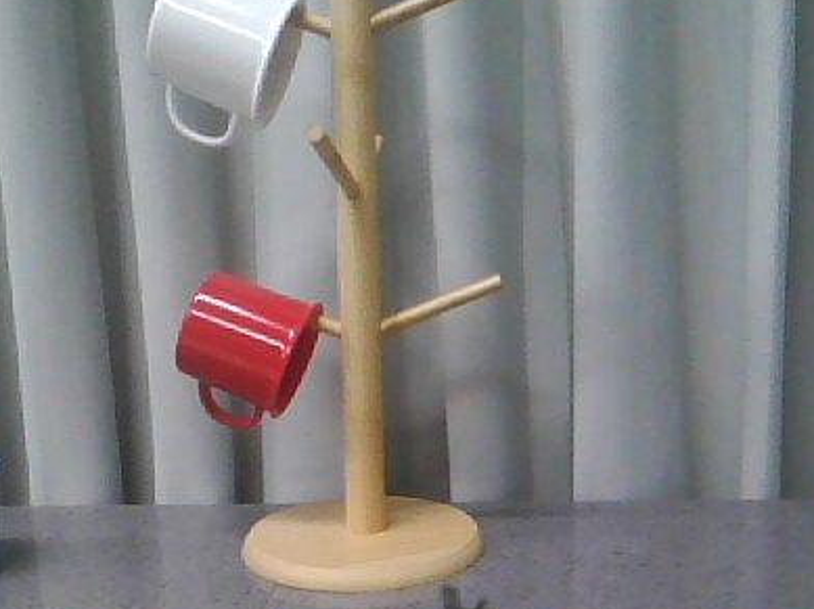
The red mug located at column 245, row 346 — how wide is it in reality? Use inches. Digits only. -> 3.1
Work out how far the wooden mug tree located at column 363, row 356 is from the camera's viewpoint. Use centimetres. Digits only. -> 61.4
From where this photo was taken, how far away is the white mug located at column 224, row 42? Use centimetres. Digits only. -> 53.9
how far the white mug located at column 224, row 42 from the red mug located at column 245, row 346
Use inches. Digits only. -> 6.4
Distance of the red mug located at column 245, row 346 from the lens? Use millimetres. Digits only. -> 593
